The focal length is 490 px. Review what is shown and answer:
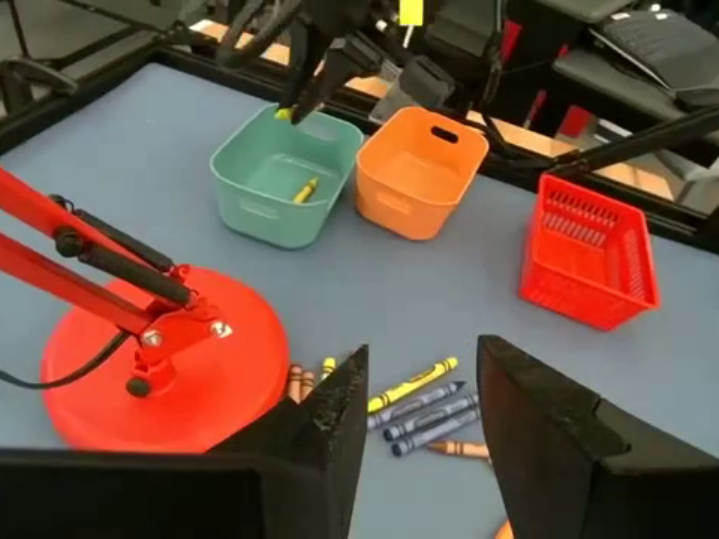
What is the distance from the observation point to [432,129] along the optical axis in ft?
1.791

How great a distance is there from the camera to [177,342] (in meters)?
0.266

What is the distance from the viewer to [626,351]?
0.431 m

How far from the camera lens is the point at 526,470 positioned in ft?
0.252

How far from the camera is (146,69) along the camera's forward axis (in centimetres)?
58.9

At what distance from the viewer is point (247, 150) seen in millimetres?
462

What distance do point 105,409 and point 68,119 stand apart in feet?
1.154

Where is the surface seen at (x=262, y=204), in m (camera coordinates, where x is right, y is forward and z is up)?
(-0.077, 0.387, 0.052)

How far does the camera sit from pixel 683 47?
0.913m

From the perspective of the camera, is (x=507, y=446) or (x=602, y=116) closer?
(x=507, y=446)

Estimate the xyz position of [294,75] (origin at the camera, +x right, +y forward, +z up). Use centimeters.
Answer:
(-4.9, 36.7, 14.6)

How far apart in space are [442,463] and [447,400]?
49 millimetres

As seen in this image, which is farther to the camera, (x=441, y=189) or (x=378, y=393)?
(x=441, y=189)

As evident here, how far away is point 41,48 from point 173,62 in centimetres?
207.4

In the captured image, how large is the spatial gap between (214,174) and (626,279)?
390mm

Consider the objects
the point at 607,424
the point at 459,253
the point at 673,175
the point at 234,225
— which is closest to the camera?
the point at 607,424

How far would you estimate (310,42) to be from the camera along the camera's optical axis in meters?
0.348

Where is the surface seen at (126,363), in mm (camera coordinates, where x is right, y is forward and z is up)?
(-140, 292, -56)

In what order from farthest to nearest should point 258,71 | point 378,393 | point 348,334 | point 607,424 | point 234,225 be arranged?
point 258,71
point 234,225
point 348,334
point 378,393
point 607,424

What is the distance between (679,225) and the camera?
58.0 centimetres

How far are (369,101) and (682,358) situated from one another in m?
0.460

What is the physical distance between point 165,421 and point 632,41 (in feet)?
3.118

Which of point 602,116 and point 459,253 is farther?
point 602,116
